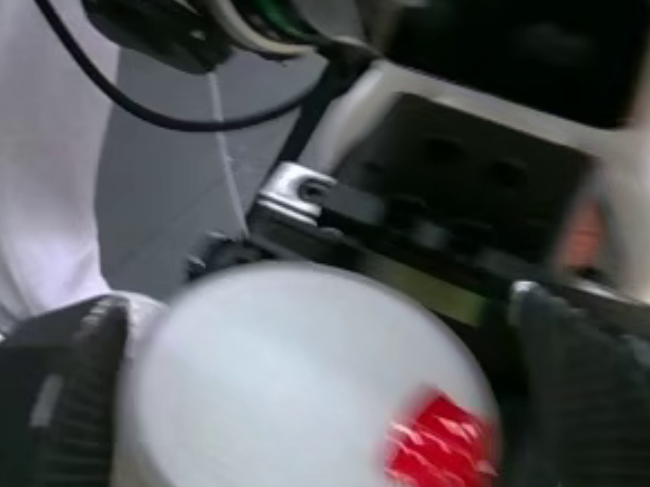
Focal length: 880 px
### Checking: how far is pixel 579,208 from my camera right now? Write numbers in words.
Thirteen centimetres.

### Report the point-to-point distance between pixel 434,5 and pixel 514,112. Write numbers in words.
Two centimetres.

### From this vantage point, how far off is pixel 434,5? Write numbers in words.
Twelve centimetres.

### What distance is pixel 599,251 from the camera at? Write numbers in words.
Fifteen centimetres.

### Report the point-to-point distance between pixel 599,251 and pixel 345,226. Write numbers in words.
Four centimetres.

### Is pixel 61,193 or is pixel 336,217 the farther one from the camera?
Pixel 61,193.

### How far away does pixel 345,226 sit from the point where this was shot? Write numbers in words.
Thirteen centimetres.

